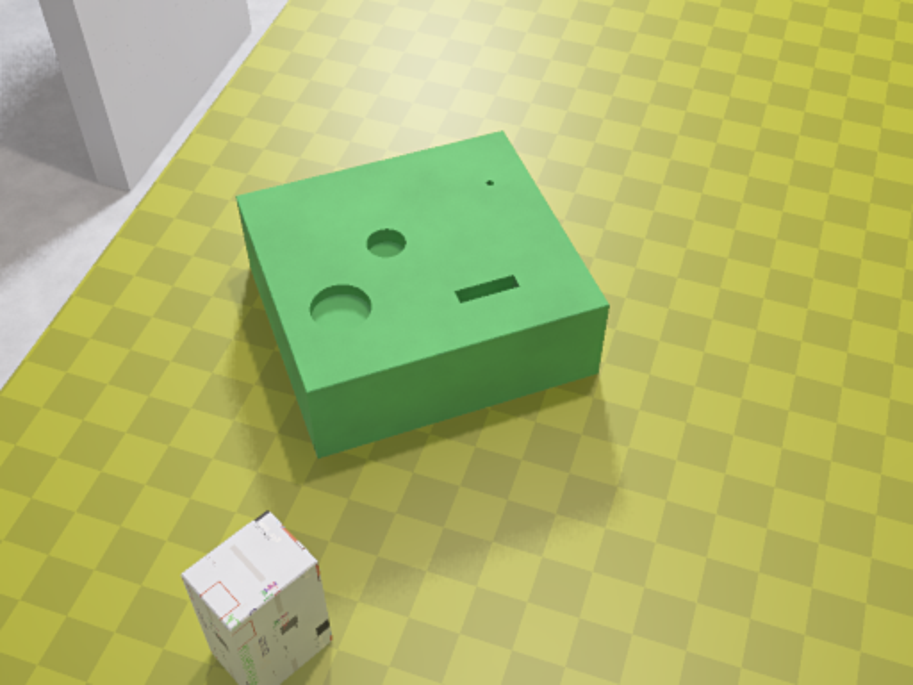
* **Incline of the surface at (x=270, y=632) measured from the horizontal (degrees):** 90
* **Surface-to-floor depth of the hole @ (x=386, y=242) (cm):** 1.1
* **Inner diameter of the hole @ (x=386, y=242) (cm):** 2.4
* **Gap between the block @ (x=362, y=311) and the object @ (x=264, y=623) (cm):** 8.4
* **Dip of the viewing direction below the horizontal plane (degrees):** 51
